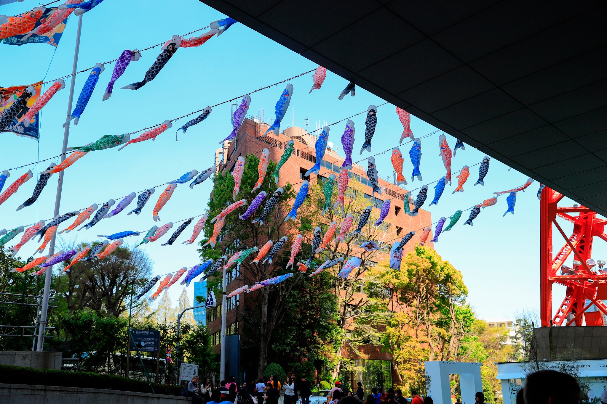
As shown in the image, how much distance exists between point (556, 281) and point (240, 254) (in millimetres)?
19208

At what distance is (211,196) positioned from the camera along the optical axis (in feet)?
116

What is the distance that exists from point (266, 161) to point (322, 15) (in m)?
10.7

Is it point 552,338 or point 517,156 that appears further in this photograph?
point 552,338

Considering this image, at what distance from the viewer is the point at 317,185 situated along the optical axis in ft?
109

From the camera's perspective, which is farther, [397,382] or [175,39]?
[397,382]

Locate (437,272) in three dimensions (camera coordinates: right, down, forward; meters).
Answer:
(9.46, 5.02, 35.28)

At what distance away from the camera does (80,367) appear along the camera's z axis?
2278cm

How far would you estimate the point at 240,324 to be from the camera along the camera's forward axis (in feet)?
105

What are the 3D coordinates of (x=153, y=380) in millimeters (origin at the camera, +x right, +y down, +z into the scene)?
(-7585, 9012, 25109)

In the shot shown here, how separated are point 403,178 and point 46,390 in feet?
34.0

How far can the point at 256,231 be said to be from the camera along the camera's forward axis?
29000 mm

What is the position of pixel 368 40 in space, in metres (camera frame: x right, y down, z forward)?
(0.66, -1.65, 5.06)

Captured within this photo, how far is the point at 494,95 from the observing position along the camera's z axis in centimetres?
612

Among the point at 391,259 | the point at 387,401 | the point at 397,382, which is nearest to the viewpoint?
the point at 387,401

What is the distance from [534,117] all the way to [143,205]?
1132 cm

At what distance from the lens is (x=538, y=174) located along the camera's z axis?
8430mm

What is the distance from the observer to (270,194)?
2781 centimetres

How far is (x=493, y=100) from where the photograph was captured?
6.23 m

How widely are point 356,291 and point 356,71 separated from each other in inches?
1156

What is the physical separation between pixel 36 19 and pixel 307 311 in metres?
25.6

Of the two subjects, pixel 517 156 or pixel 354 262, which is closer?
pixel 517 156

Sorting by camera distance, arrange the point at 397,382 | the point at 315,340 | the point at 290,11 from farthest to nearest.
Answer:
the point at 397,382, the point at 315,340, the point at 290,11
